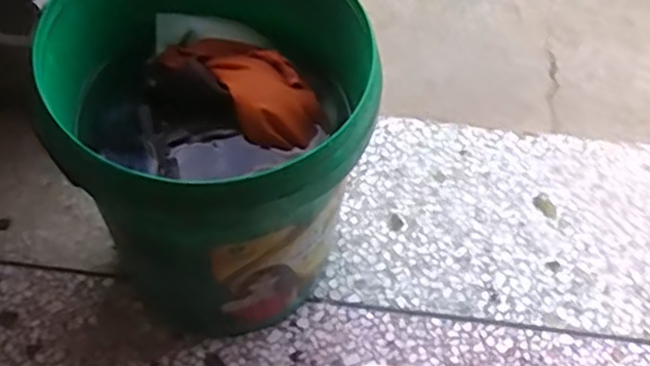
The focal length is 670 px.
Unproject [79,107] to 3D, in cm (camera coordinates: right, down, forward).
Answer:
(-24.4, -7.5, 65.6)

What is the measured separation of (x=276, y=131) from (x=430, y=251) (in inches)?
13.09

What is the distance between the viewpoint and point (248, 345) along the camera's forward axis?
2.764ft

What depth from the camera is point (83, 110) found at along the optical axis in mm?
659

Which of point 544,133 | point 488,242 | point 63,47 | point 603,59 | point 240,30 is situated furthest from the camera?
point 603,59

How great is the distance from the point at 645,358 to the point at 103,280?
2.285 ft

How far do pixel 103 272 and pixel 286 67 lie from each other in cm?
40.6

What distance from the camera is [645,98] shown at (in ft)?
3.671

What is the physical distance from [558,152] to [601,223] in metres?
0.125

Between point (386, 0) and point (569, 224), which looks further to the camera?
point (386, 0)

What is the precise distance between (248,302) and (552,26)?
0.801 metres

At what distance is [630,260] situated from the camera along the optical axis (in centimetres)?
93.1

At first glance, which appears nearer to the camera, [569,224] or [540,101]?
[569,224]

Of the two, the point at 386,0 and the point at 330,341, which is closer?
the point at 330,341

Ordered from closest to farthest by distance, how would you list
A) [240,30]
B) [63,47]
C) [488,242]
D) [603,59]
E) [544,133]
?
1. [63,47]
2. [240,30]
3. [488,242]
4. [544,133]
5. [603,59]

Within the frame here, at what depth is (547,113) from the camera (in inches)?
42.66

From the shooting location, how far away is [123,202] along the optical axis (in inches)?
22.48

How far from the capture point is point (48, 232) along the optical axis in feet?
3.089

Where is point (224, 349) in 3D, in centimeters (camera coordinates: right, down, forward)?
(-12.6, 20.6, 83.8)

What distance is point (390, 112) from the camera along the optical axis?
108.7 cm

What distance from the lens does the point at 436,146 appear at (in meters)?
1.024

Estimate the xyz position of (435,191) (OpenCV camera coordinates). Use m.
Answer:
(0.158, 0.012, 0.973)

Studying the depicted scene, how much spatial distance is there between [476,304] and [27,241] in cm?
62.2
